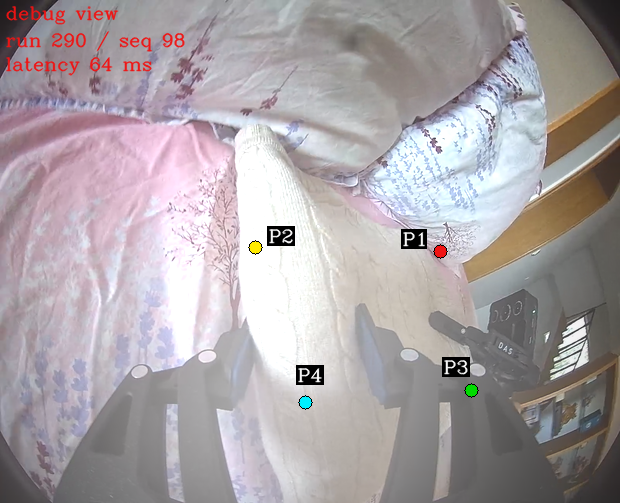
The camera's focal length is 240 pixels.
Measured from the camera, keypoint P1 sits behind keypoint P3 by 13.0 inches.
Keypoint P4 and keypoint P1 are 15.5 inches apart.
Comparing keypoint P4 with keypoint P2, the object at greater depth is keypoint P2.
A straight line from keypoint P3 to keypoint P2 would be 4.2 inches long.
